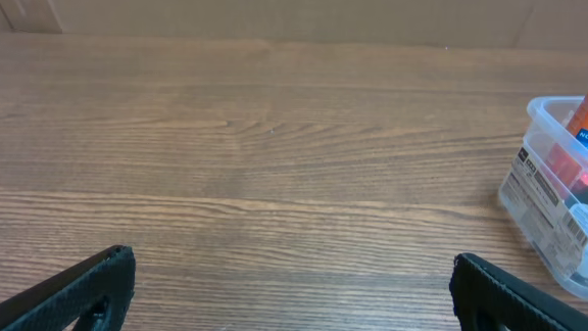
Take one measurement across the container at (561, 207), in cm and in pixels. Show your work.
True span ~ 14.1 cm
Edges: (557, 97), (557, 281)
Apparent span = 281 - 97 = 184 px
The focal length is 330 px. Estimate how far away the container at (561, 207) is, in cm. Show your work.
Depth = focal length * true span / apparent span = 330 * 14.1 / 184 = 25.3 cm
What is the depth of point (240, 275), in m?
0.25
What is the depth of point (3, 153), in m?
0.35
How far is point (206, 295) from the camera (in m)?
0.24
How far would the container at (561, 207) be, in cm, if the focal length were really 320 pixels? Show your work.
Depth = focal length * true span / apparent span = 320 * 14.1 / 184 = 24.5 cm
